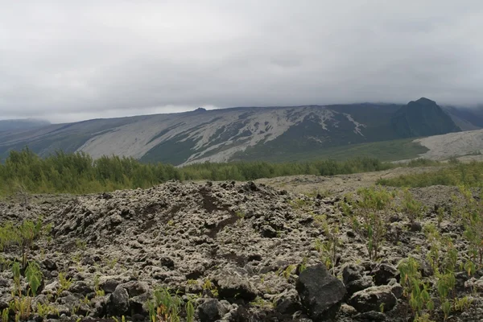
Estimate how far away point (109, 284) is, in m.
5.64
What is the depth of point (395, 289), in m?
5.10
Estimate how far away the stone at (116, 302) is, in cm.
489.8
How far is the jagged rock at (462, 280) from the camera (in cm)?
544.5
